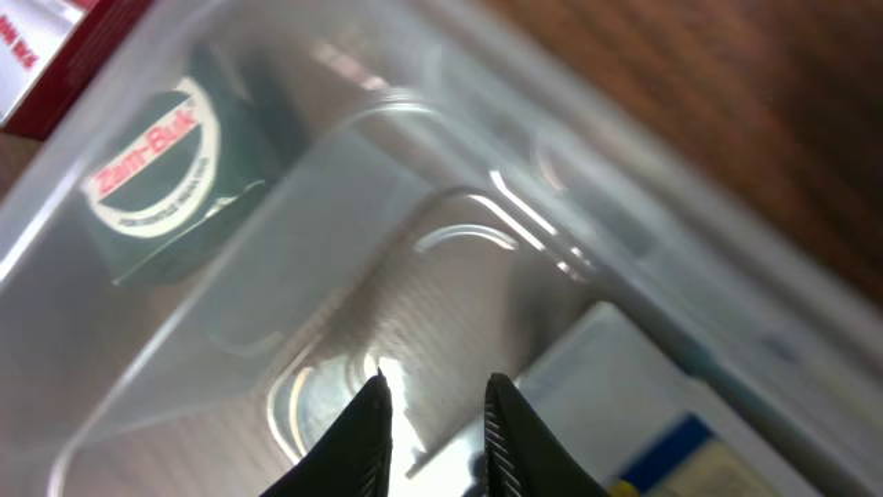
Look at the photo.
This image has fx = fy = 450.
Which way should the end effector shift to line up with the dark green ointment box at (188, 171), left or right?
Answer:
left
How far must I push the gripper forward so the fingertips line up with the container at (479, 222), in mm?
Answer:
59
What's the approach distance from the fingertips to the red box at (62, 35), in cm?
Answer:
9.1
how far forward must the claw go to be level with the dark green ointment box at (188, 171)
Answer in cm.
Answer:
6.1
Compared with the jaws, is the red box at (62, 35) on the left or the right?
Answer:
left
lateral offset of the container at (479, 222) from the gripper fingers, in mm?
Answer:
right: 13
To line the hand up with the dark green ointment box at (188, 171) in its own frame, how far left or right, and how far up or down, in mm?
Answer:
left: 76, up: 35
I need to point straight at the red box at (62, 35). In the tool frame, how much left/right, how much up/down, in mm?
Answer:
left: 125, up: 74
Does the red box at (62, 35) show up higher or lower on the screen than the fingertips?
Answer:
higher
